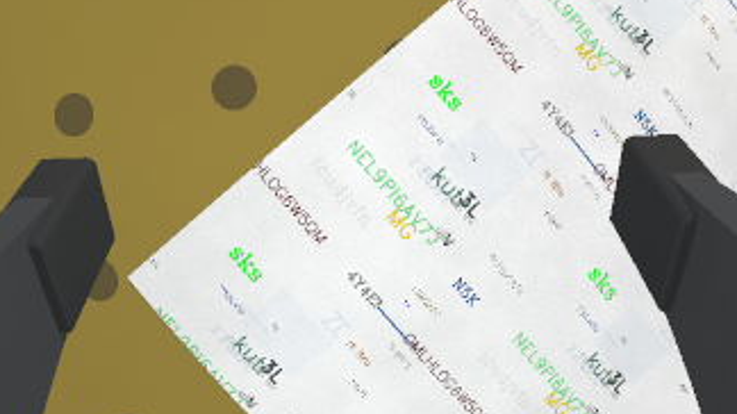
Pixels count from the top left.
What depth does the camera see pixel column 278, row 98 at? Reply in plain English. Close to 16.8 centimetres.
What depth does the camera see pixel column 214, row 3 at? Reply in plain English. Close to 16.6 centimetres.
What depth does the camera see pixel column 581, row 151 at? Reply in plain English. Close to 17.3 centimetres.
What depth does the camera see pixel column 667, row 121 at? Reply in plain English. Close to 17.4 centimetres.
What depth does the camera see pixel column 258, row 108 at? Reply in plain English. Close to 16.8 centimetres.
